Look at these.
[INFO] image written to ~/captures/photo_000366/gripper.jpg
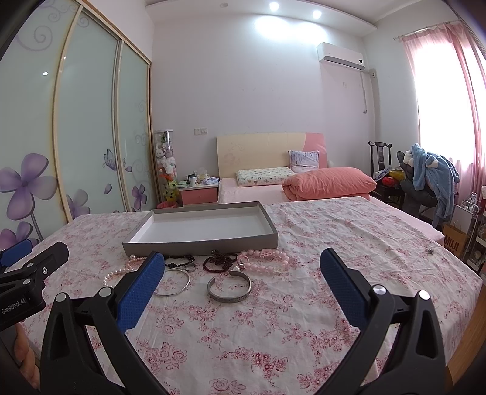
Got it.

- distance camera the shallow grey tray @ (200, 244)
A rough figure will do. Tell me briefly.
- About 34 centimeters from the camera.
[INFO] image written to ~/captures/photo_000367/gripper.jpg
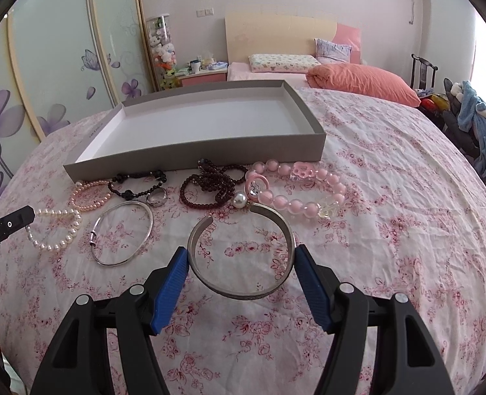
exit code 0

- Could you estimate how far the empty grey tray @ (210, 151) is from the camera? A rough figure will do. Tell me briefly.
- Approximately 19 centimeters.
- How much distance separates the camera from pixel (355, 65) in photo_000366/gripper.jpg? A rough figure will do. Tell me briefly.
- Estimated at 205 centimeters.
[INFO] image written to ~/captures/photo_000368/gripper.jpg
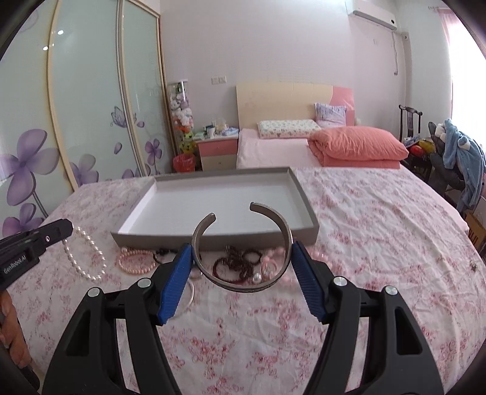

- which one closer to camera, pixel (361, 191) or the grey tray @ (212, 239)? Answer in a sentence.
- The grey tray @ (212, 239) is closer.
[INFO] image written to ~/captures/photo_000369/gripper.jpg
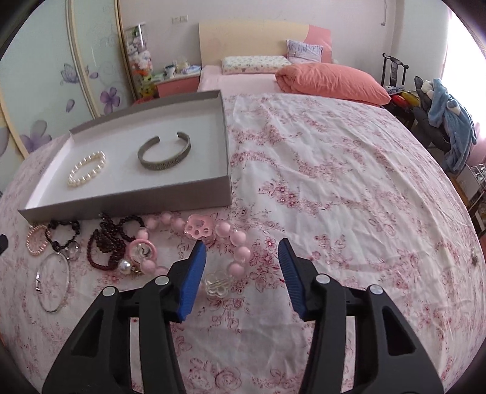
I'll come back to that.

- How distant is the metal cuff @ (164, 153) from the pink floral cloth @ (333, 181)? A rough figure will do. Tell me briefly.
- About 20 centimeters apart.
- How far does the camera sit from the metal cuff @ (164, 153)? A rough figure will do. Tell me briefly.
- About 21 centimeters from the camera.
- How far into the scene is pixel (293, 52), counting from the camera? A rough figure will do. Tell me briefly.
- About 151 centimeters from the camera.
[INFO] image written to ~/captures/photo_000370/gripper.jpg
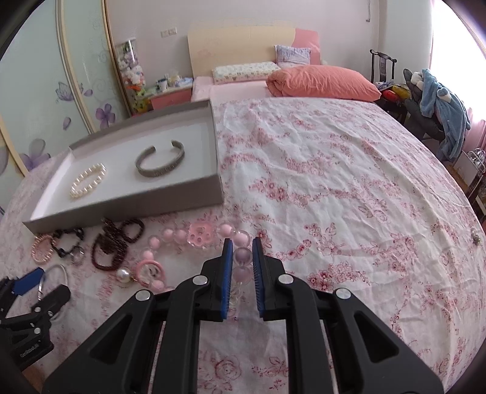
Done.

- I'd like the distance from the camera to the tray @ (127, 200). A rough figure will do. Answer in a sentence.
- It's about 14 centimeters away.
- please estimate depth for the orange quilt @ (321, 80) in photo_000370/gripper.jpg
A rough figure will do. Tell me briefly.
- Somewhere near 88 centimeters.
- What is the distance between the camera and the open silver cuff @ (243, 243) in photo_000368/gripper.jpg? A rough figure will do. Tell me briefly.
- Roughly 25 centimeters.
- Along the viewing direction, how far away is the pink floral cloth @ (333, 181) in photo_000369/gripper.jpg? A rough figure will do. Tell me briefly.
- Roughly 18 centimeters from the viewpoint.
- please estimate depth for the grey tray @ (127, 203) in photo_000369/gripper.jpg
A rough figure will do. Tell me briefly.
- Somewhere near 14 centimeters.
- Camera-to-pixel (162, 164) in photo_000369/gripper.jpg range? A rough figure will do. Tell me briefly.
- 19 centimeters.
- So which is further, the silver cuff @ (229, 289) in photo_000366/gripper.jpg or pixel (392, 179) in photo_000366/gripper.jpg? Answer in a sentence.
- It would be pixel (392, 179) in photo_000366/gripper.jpg.
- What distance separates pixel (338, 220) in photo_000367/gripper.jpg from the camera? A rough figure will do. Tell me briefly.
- Depth: 16 centimeters.
